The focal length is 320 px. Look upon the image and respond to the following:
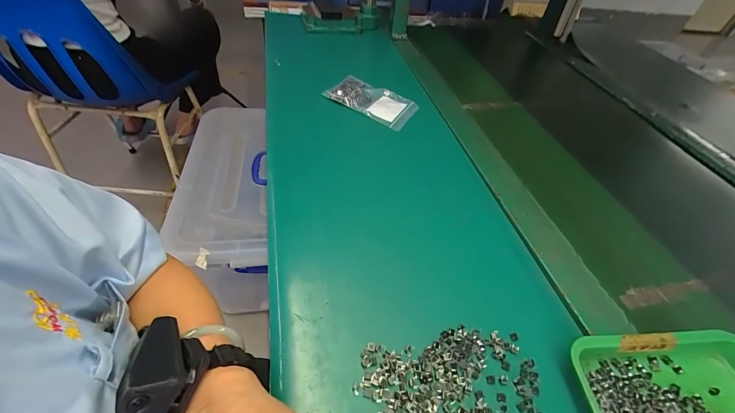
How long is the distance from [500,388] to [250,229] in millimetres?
668

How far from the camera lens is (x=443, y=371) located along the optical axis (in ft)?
0.90

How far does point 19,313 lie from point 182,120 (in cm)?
135.8

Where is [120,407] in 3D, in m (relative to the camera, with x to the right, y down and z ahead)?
(-0.139, 0.113, 0.179)

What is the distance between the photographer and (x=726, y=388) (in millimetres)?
277

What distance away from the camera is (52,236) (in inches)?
8.07

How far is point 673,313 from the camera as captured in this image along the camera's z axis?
0.35m

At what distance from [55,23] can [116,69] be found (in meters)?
0.14

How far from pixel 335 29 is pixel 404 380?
30.92 inches

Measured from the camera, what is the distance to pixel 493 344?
0.975 feet

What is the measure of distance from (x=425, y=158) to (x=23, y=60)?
3.673 ft

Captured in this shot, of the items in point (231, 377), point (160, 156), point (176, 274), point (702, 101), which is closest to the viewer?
point (231, 377)

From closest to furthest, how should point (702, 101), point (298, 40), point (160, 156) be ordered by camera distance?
point (298, 40) → point (160, 156) → point (702, 101)

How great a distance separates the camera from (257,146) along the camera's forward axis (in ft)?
3.31

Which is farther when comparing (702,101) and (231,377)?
(702,101)

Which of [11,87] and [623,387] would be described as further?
[11,87]

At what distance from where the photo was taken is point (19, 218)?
192mm

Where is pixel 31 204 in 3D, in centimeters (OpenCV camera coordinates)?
(-21.3, -0.1, 20.1)

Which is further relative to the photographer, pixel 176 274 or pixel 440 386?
pixel 176 274

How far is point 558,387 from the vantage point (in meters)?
0.27

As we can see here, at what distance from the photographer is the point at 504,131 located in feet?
2.10

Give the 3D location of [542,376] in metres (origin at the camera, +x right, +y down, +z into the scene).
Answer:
(0.156, 0.152, 0.283)

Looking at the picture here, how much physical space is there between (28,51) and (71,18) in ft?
0.59
